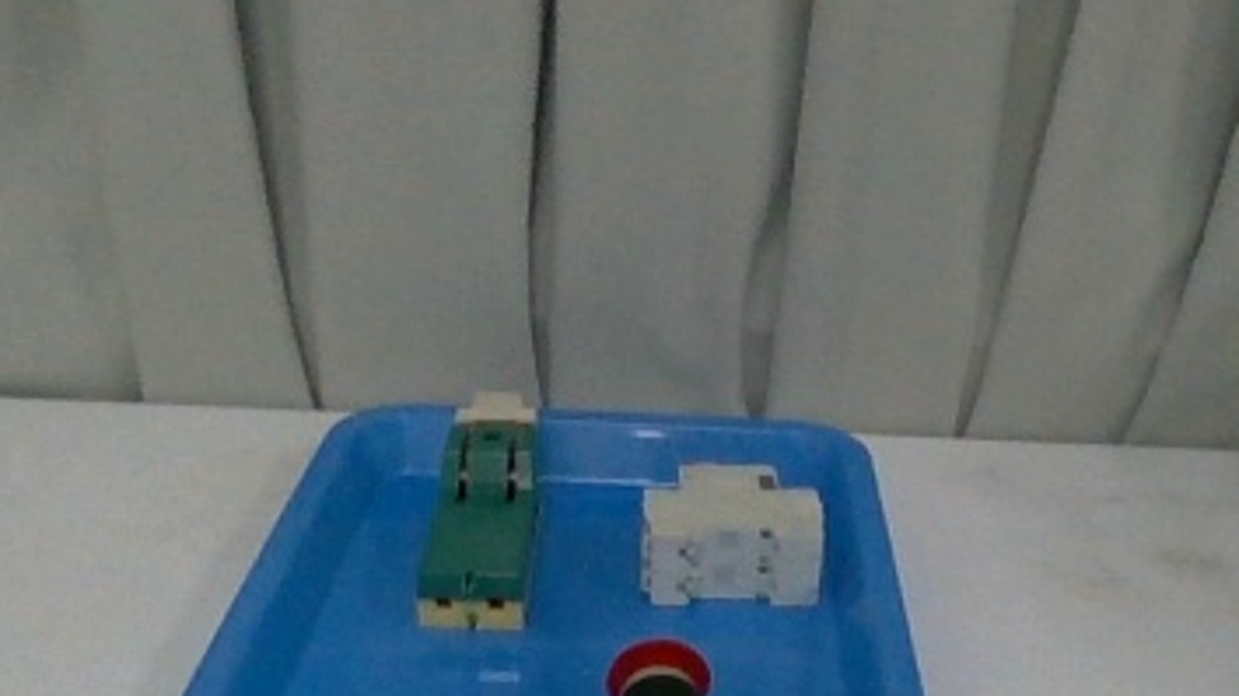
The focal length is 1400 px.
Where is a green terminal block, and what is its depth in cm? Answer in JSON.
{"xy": [470, 585], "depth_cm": 57.3}
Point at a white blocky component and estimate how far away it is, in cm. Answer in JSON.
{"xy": [729, 533], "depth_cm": 59.2}
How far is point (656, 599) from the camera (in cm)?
60.7
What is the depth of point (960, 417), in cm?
74.9
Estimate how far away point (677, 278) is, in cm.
69.3
